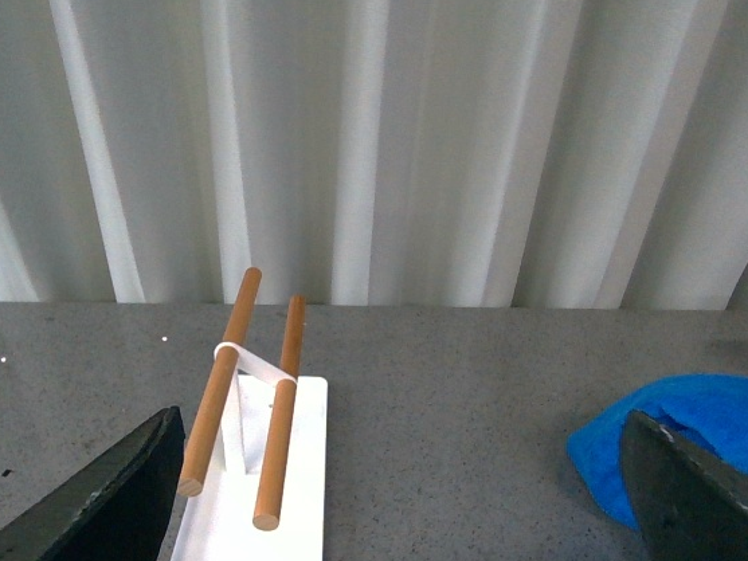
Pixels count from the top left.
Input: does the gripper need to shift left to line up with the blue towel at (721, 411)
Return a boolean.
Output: false
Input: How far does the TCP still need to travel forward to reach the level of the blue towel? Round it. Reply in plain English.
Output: Only counting the approach direction, the blue towel is forward of the fingertip plane by 21 centimetres.
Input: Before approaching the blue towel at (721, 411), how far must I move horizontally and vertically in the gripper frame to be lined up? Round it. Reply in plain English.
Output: The sideways and vertical offset from the gripper's axis to the blue towel at (721, 411) is 25 centimetres to the right and 17 centimetres down.
